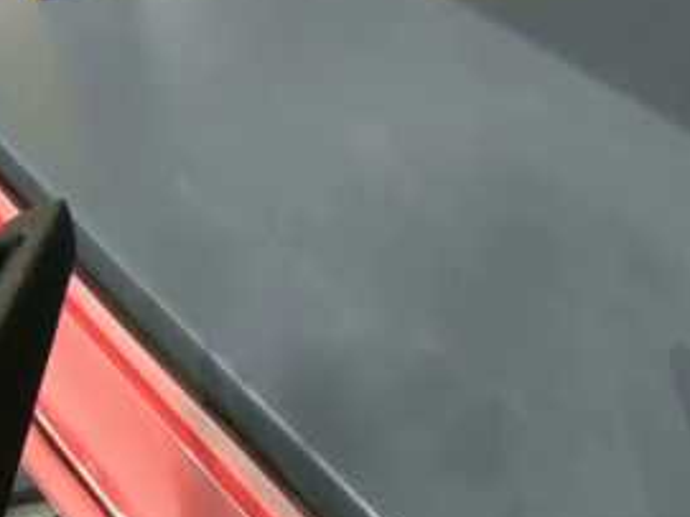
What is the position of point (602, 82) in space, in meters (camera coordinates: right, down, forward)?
(0.075, -0.051, 0.242)

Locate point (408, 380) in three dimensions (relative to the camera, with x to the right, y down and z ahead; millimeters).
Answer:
(13, 25, 171)

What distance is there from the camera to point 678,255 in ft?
0.648

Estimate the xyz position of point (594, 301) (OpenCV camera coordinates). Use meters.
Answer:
(0.056, 0.010, 0.187)

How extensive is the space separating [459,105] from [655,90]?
5.7cm

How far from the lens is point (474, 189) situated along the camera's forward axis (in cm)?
21.1

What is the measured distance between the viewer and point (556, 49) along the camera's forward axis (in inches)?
10.03

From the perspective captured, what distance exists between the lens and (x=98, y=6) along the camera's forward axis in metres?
0.261

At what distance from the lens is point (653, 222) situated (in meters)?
0.204

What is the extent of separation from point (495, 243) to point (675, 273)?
0.042 m

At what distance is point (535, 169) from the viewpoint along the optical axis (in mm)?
217

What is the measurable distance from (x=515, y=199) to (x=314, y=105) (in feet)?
0.206

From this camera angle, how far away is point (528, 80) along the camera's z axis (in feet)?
0.801

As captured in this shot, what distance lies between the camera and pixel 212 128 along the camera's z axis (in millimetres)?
223

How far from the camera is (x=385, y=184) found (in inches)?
8.30
